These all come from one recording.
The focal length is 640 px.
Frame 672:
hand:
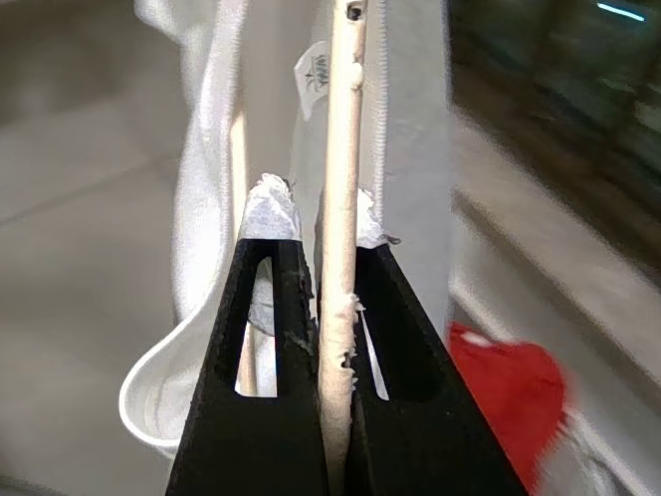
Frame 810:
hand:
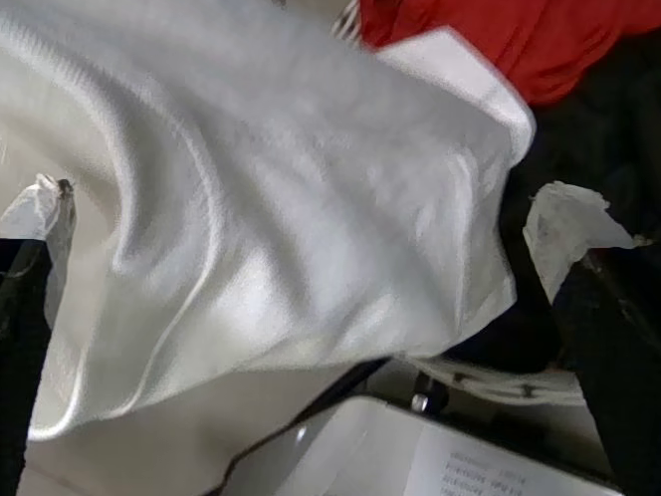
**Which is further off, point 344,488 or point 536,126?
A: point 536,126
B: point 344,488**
B: point 344,488

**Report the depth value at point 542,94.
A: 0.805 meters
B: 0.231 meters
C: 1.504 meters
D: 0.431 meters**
D: 0.431 meters

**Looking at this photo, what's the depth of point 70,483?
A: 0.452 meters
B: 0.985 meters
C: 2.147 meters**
B: 0.985 meters

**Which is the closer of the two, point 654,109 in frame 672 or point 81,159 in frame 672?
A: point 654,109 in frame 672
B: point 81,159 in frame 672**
A: point 654,109 in frame 672

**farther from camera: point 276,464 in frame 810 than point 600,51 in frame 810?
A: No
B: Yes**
B: Yes

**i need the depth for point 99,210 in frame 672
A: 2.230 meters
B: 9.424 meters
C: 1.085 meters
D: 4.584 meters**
C: 1.085 meters

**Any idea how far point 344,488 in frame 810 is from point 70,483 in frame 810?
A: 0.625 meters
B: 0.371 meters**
A: 0.625 meters

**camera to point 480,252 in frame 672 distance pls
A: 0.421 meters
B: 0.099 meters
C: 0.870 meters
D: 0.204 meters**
C: 0.870 meters

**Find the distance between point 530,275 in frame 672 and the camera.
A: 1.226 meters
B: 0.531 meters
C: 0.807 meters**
C: 0.807 meters

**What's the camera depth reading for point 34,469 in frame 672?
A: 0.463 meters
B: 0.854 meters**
B: 0.854 meters

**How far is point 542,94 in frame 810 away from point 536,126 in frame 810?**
0.022 meters

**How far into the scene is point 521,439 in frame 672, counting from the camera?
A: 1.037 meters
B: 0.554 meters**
B: 0.554 meters

